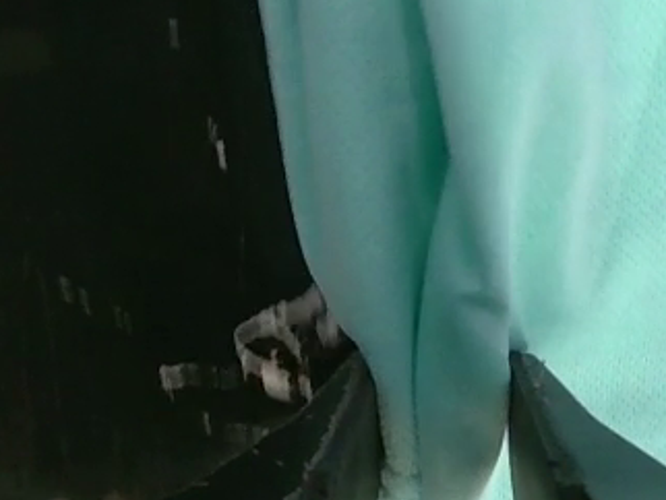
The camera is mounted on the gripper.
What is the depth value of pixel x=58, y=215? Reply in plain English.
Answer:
123 mm or so.
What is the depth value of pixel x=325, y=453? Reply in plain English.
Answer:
97 mm or so.
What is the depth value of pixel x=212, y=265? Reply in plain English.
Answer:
135 mm or so.
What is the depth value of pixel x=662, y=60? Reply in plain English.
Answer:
158 mm or so.
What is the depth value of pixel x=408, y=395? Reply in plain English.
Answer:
145 mm or so.
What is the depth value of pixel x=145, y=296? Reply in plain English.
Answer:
132 mm or so.
